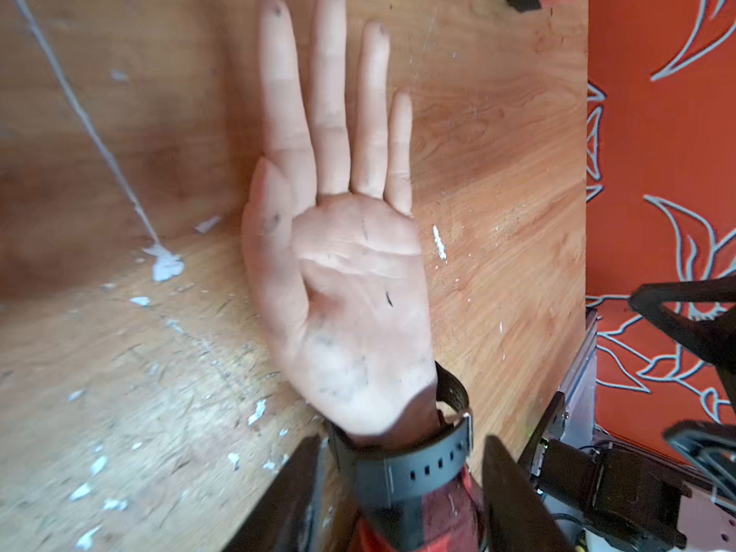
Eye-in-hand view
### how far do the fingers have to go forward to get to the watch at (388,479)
Only counting the approach direction, the watch at (388,479) is forward of the fingertip plane by 3.2 centimetres.

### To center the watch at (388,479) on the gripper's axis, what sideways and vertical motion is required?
To center the watch at (388,479) on the tool axis, the gripper moves 0.5 centimetres left and 6.1 centimetres down.

